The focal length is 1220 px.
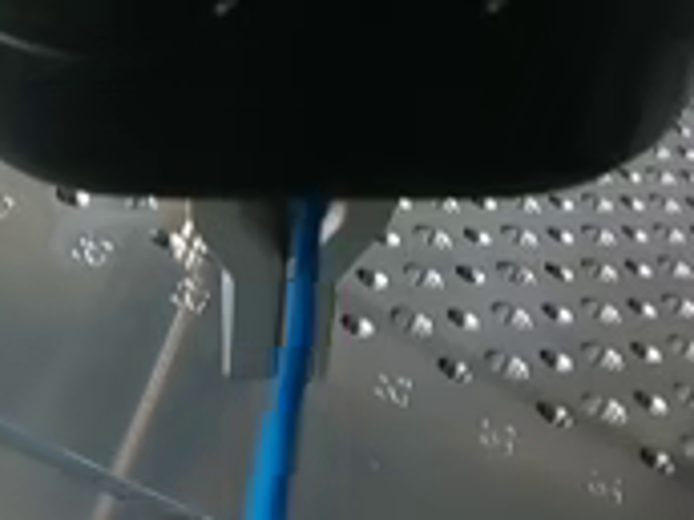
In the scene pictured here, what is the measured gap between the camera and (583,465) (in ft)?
0.74

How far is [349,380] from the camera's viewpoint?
0.22 metres

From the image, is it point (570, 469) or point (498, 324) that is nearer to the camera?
point (570, 469)

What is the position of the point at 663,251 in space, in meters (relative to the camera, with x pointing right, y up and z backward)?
(0.079, 0.002, -0.322)

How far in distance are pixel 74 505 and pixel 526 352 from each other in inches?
4.50

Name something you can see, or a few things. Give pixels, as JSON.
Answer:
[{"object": "blue cable", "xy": [280, 509]}]

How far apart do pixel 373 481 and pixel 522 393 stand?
0.05 meters

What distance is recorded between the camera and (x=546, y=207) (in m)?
0.32

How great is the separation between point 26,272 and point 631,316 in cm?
14.1

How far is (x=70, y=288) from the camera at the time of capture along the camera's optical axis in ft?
0.68

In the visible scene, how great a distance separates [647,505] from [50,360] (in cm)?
10.8

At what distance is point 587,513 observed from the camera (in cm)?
21.3

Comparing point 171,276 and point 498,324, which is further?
point 498,324

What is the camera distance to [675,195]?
0.36 metres

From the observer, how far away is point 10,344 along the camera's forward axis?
187mm

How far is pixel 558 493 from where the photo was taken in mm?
215

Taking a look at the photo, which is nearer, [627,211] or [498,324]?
[498,324]

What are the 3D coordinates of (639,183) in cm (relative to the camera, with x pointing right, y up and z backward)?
(8.1, 2.1, -35.7)
